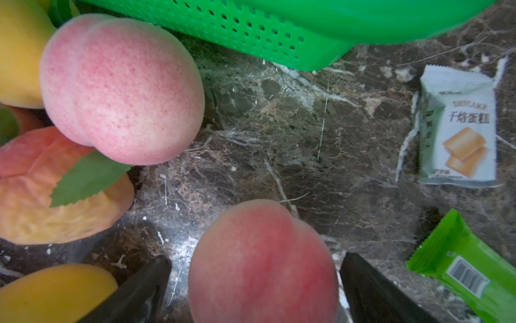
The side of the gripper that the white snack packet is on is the right.
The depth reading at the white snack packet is 13.1 cm.
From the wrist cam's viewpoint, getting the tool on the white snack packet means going up.
